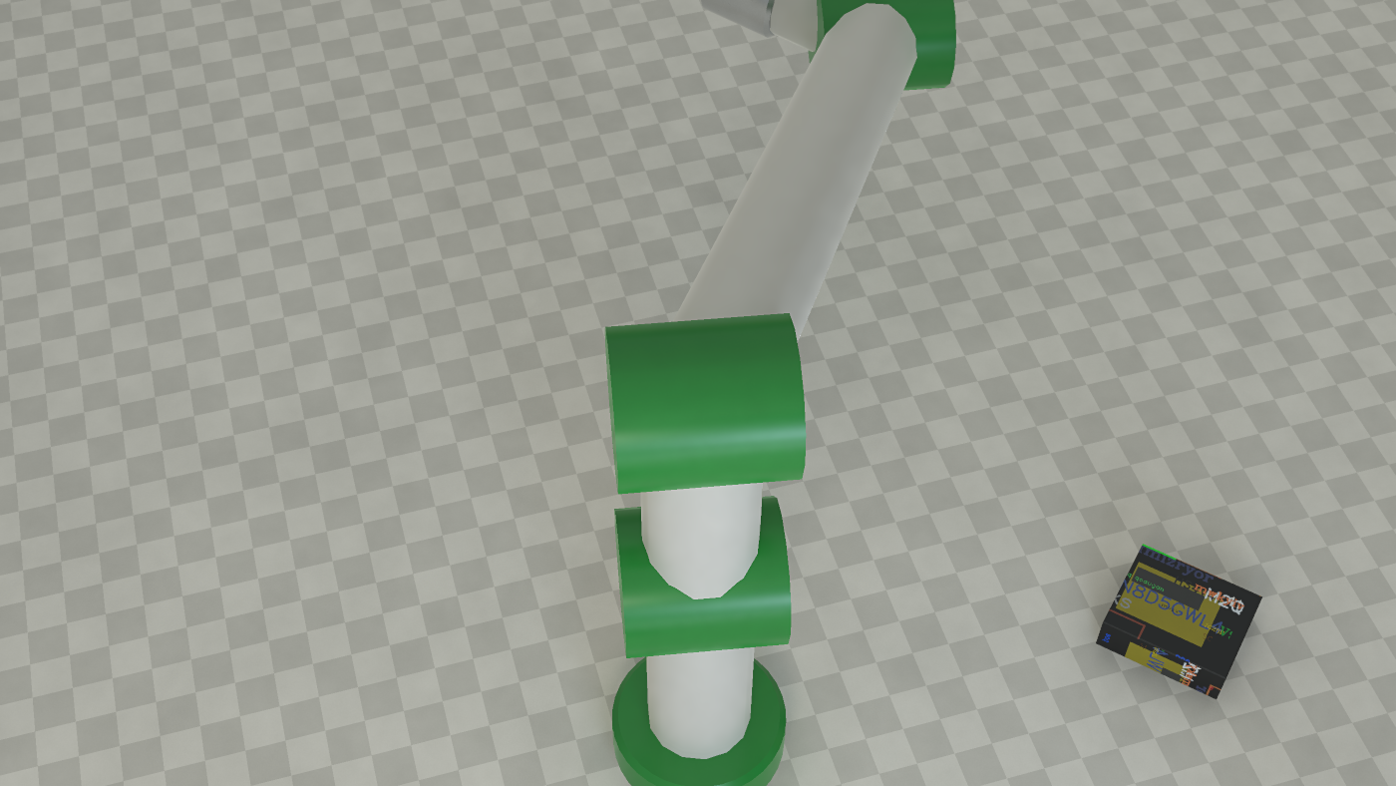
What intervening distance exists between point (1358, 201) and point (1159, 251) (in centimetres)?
18.0

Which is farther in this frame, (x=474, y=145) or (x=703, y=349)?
(x=474, y=145)

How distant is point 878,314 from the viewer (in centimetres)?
140.6

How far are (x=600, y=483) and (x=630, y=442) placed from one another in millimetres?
443

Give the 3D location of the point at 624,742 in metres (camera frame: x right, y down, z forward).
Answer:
(-0.046, 0.217, 1.139)

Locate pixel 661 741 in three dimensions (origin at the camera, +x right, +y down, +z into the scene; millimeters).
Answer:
(-23, 216, 1135)

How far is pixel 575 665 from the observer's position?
3.979 ft

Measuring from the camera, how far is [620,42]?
1.600 metres

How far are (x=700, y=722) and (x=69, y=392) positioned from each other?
568 mm

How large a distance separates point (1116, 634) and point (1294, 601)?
0.454 feet

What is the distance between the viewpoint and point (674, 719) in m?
1.102

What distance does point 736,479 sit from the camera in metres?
0.893

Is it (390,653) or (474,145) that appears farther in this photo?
(474,145)

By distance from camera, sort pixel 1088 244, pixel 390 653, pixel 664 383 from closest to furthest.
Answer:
pixel 664 383 < pixel 390 653 < pixel 1088 244

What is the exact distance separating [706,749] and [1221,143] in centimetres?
72.8

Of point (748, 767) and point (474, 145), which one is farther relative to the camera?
point (474, 145)

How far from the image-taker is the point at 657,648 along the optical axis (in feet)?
3.301

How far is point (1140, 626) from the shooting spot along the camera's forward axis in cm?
120.1

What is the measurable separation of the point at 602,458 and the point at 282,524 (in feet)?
0.753

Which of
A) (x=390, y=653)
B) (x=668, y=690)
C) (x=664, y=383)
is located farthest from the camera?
(x=390, y=653)

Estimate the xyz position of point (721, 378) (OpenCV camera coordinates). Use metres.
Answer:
(0.011, -0.007, 0.868)

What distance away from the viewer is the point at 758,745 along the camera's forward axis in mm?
1138

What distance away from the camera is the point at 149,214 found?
1467mm
